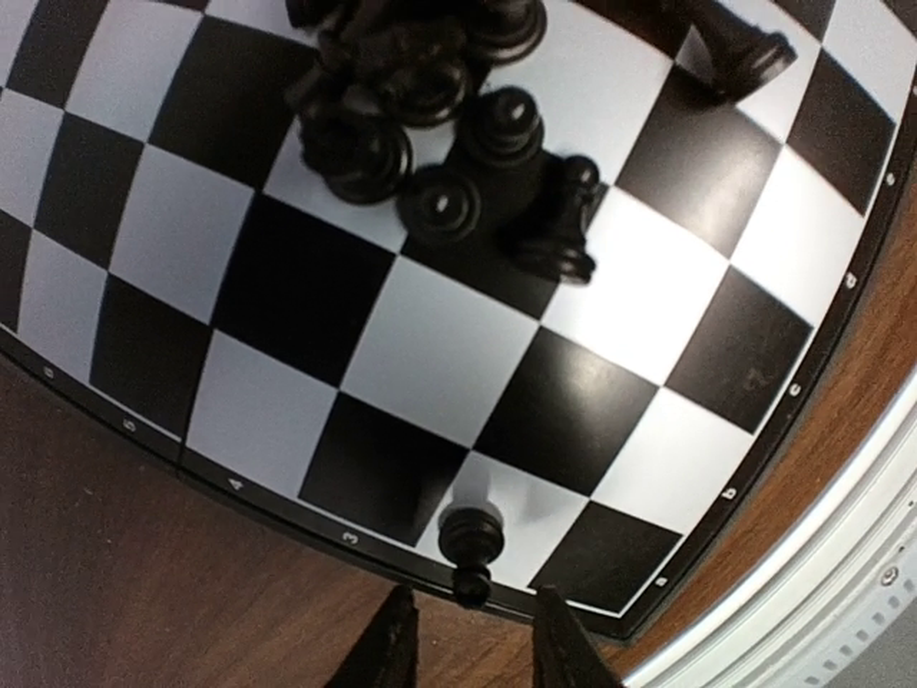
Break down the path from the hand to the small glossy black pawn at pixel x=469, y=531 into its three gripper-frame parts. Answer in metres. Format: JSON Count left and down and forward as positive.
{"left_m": 0.002, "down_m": -0.008, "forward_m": 0.017}
